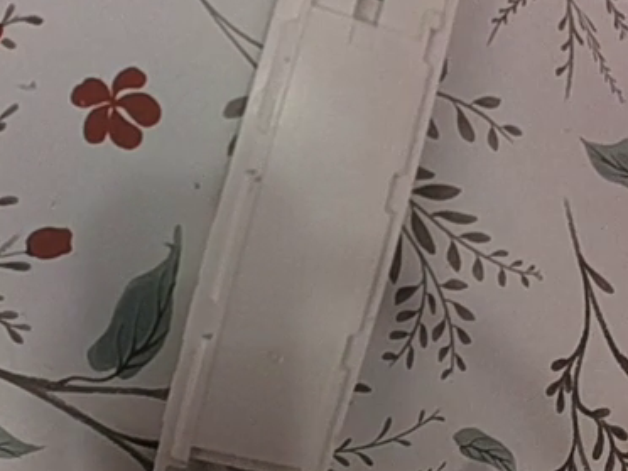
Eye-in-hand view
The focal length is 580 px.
Prompt: Checking: how far is the surface at (200,54) from my camera right now? Say it as you would aloud.
Response: four inches

Prompt: Tell me how far it is between the surface at (157,404) and the surface at (466,149). Say it as you would aloud.
Response: three inches

Prompt: If I'm looking through this camera, how far away is the surface at (157,404)? Say it as you would aloud.
Response: four inches

Prompt: How far off is the surface at (605,216) from whoever took this picture? Say it as you would aloud.
Response: five inches

Prompt: Give the depth of the surface at (465,441) relative to the camera. Say it as you would aloud.
Response: five inches

